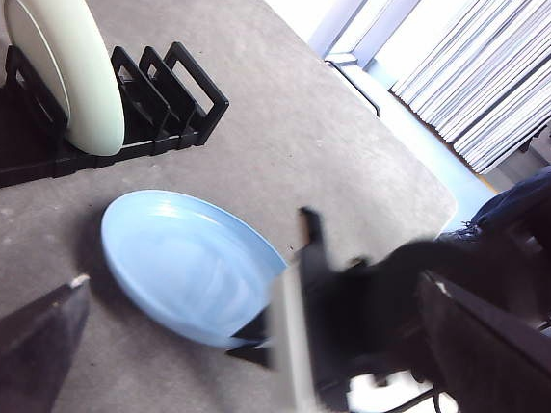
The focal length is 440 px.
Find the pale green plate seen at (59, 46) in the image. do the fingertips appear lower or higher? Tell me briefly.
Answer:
In the image, the fingertips appear lower than the pale green plate seen at (59, 46).
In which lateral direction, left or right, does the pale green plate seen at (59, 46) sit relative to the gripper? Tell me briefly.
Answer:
It's left for the pale green plate seen at (59, 46).
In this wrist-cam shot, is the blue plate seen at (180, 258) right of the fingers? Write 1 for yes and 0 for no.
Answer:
0
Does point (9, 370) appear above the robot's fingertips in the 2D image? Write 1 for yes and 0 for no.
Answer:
0.
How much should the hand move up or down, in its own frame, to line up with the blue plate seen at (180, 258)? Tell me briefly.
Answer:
Move 0.158 m down.
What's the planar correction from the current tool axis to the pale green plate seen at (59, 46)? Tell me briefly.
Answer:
The gripper should go 0.151 m left and 0.051 m up.
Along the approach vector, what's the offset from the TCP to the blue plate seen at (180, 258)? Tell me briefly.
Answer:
Close to 0.286 m.
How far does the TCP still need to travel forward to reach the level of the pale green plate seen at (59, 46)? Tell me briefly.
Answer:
Around 0.247 m forward.
